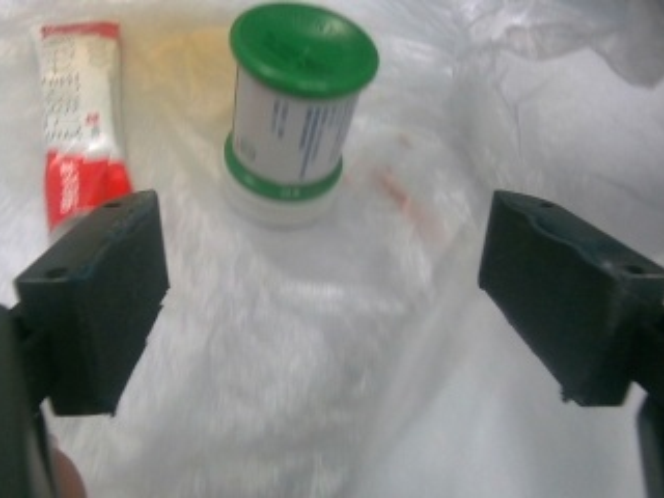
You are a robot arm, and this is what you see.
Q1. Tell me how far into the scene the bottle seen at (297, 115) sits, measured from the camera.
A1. 11.4 cm

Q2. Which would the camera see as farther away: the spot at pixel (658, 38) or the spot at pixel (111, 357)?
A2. the spot at pixel (658, 38)

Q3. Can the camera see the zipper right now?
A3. no

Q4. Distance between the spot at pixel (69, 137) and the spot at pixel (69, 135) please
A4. 0.1 cm

